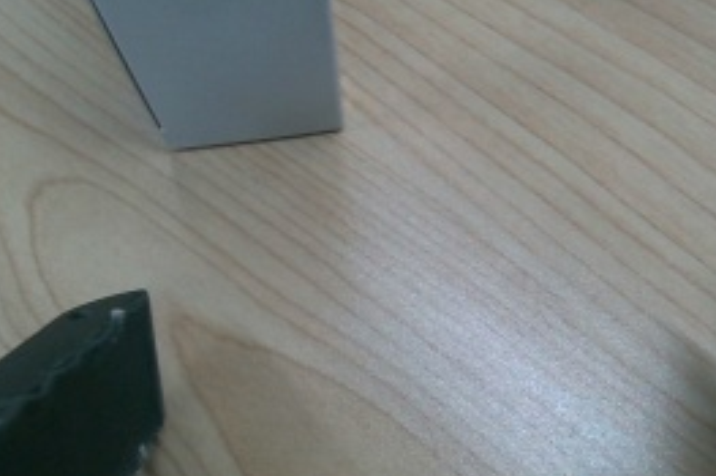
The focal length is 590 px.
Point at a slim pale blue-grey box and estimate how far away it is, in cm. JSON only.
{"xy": [216, 17], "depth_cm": 9.4}
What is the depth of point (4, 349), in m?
0.104
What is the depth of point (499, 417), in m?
0.098
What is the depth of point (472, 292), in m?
0.107
